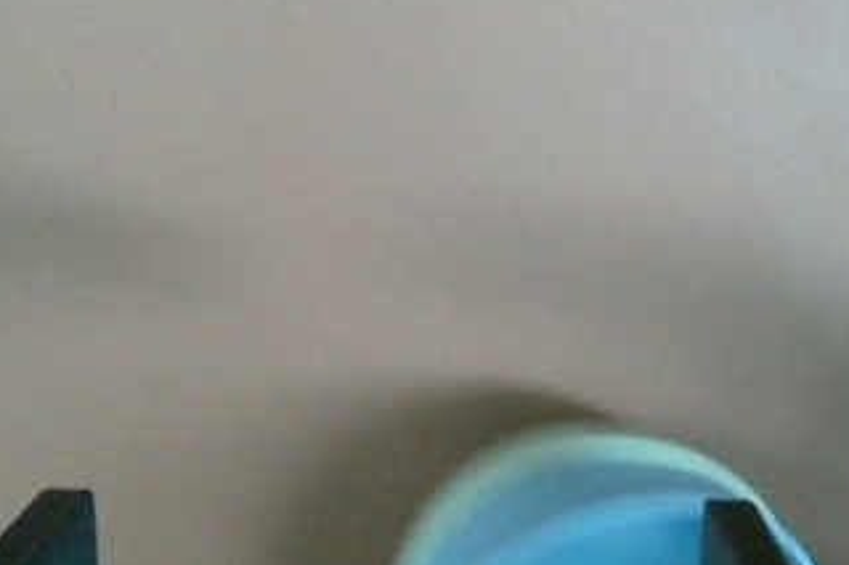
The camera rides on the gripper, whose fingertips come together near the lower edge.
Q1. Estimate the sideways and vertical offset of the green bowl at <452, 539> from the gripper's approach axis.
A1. Move 0.01 m right and 0.06 m down.

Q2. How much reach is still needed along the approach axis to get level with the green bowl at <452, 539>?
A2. Roughly 0.13 m ahead of the tips.

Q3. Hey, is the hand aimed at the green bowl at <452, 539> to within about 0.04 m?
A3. No.

